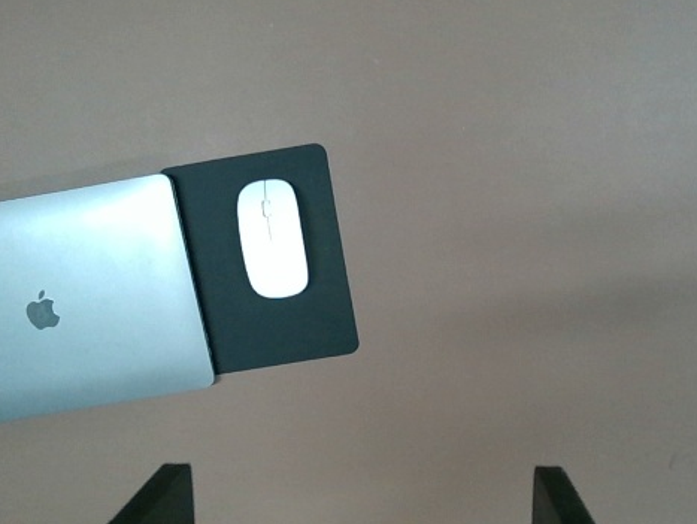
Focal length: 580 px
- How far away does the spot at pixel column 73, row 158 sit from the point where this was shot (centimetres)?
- 57.4 centimetres
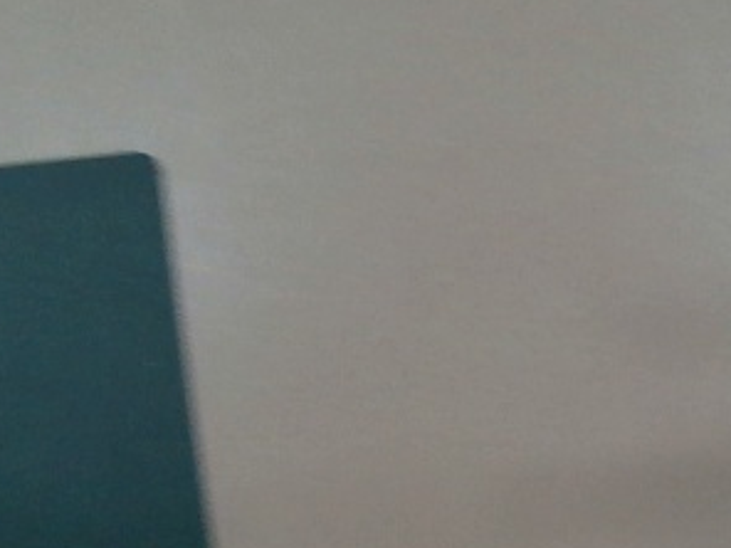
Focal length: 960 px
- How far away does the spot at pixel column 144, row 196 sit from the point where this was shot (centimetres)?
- 47.5 centimetres
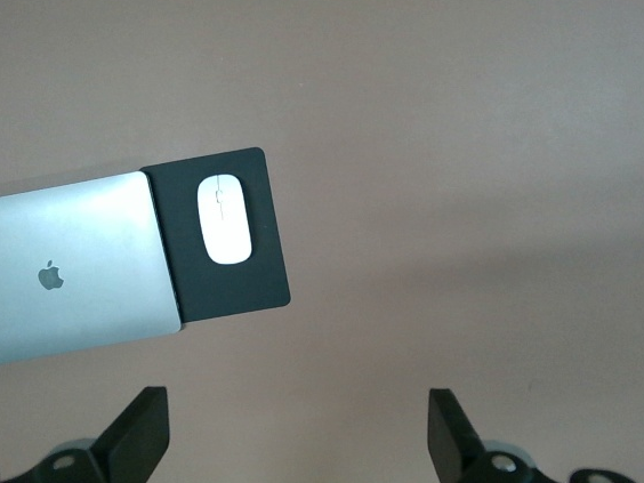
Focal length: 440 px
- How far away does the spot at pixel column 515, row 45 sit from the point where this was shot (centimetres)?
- 54.6 centimetres
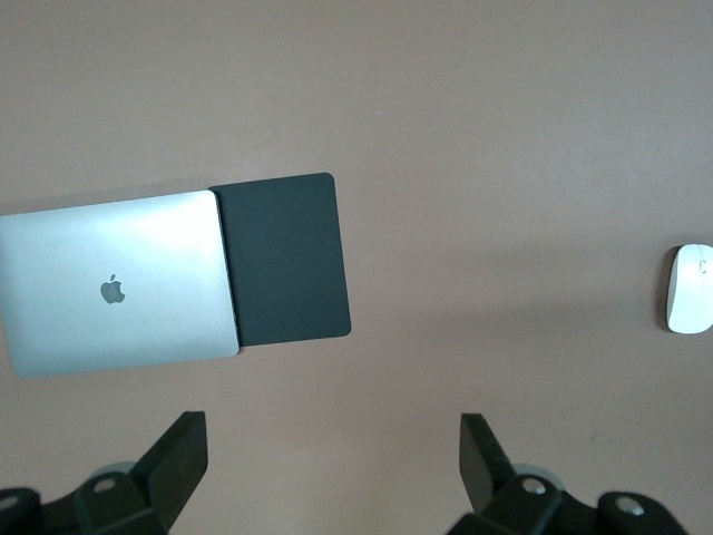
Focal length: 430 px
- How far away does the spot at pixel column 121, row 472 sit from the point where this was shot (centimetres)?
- 11.7 centimetres
